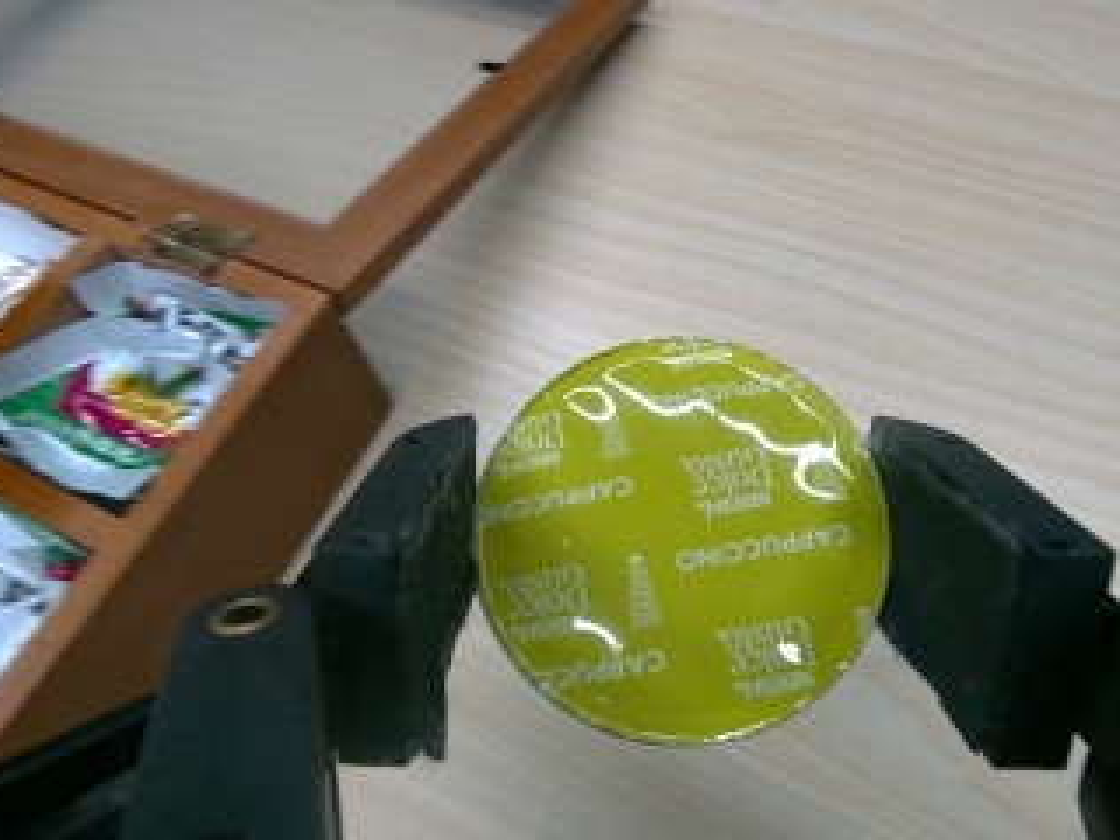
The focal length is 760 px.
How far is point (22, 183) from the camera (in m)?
0.200
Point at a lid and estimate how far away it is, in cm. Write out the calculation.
Pixel: (684, 516)
Edges: (477, 542), (887, 542)
Size in pixels = 887 - 477 = 410 px
Physical size ≈ 4.8 cm
Distance from the camera = focal length · physical size / size in pixels = 760 · 4.8 / 410 = 8.9 cm
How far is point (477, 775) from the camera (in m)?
0.172
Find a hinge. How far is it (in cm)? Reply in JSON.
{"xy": [194, 243], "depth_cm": 18.6}
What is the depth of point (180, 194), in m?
0.200
